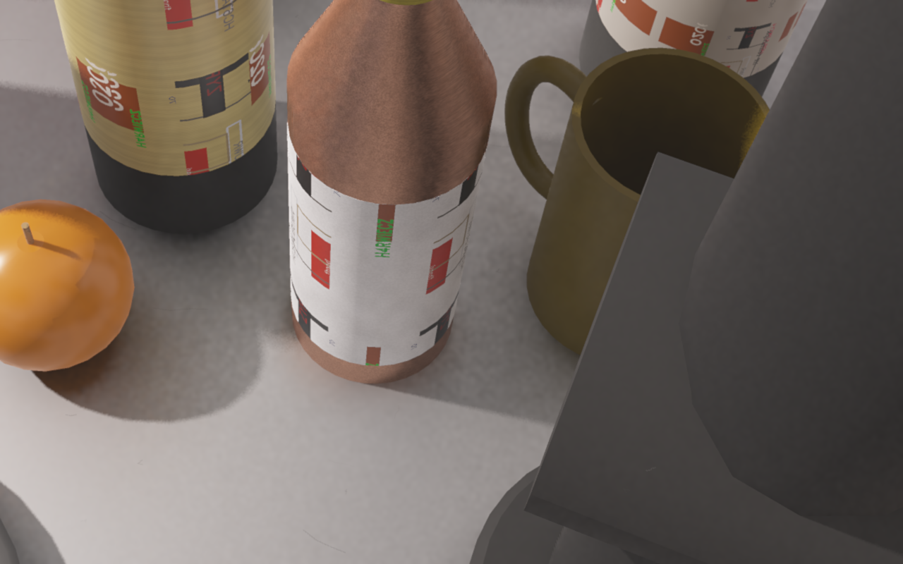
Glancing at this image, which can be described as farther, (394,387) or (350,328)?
(394,387)

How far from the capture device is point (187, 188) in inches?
19.34

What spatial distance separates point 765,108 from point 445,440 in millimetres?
169

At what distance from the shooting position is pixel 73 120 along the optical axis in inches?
21.33

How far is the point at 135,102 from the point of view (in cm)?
44.8

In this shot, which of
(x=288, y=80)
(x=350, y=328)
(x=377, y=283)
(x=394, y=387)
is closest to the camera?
(x=288, y=80)

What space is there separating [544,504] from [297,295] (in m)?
0.209

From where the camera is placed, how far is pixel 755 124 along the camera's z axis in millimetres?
448

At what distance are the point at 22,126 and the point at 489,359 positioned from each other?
0.223 meters

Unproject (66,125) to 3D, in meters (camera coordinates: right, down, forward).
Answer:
(-0.164, -0.067, 0.540)

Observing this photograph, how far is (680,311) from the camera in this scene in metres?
0.254

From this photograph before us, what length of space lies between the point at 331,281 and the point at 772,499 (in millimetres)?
214

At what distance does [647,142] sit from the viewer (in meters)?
0.494

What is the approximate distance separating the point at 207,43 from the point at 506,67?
7.42 inches

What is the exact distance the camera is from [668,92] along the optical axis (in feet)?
1.536

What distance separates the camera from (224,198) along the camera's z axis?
0.506 m

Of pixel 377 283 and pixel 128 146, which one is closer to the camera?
pixel 377 283

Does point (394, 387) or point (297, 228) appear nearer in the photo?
point (297, 228)

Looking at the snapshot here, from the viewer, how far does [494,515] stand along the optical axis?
1.414 feet

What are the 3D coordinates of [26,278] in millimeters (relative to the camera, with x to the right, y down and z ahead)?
(-146, -1, 435)

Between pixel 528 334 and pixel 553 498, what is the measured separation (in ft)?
0.777

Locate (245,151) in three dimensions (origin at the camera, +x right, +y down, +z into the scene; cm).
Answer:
(-8.0, -5.1, 49.1)

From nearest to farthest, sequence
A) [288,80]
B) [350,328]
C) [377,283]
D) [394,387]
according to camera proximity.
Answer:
[288,80] → [377,283] → [350,328] → [394,387]
